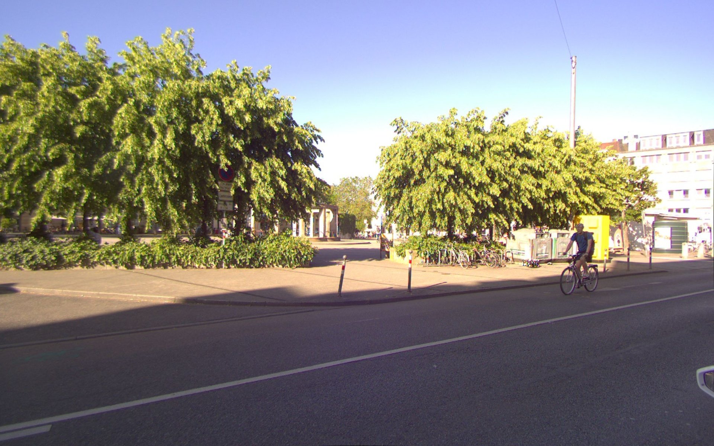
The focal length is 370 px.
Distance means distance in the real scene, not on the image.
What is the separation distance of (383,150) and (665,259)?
704 inches

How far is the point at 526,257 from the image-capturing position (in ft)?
54.5

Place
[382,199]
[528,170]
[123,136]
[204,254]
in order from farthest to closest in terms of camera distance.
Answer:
[528,170] → [382,199] → [204,254] → [123,136]

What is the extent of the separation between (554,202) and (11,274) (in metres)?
21.7

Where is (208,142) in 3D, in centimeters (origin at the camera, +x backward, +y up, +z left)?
(-1271, 279, 527)

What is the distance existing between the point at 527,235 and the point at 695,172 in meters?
69.3

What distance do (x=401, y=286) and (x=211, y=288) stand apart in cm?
489

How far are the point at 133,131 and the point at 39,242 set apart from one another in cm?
480

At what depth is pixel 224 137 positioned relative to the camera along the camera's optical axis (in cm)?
1280

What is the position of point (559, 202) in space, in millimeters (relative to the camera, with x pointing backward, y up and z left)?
(-18664, 1163, -10208)

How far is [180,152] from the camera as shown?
12.6 m

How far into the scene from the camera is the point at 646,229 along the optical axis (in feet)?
123

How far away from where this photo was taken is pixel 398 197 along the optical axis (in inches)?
644

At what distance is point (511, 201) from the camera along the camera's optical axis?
1732cm

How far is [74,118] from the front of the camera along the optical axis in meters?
11.7

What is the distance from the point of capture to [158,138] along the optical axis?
11.6 m

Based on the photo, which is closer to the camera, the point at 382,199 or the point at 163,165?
the point at 163,165

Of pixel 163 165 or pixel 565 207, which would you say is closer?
pixel 163 165

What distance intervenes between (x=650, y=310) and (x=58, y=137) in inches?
660

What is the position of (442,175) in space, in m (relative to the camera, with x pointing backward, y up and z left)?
(-15.13, 2.00, -3.43)

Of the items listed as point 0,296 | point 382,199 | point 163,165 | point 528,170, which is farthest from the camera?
point 528,170

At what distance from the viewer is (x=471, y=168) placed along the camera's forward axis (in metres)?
15.7

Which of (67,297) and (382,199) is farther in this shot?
(382,199)
